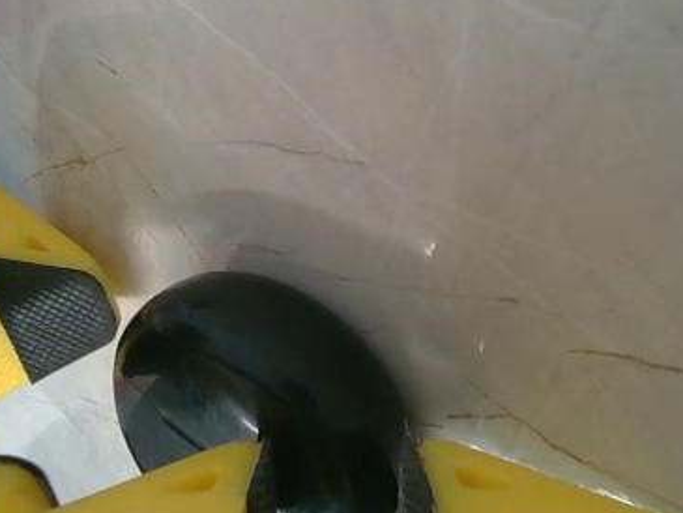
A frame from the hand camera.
is the table near 579,30 further away than 0.045 metres from cam
Reply YES or NO. -> YES
How far off is point 457,30 from whoever took this picture (m)? Leave out the unit. -> 0.071
What's the depth of point 523,420 in this frame (m)? Leave out the unit. -> 0.092
Which lies at a shorter distance from the camera: point 556,90 or point 335,291? -> point 556,90
Quick one: depth of point 232,218 (m)? Leave out the unit. -> 0.108
How far away from the viewer does point 307,36 sit (m)? Leave out the unit. -> 0.083
If you measured straight from the table near 579,30 to point 523,420 with a ruler, what would you get (m)? Leave out the unit. -> 0.049
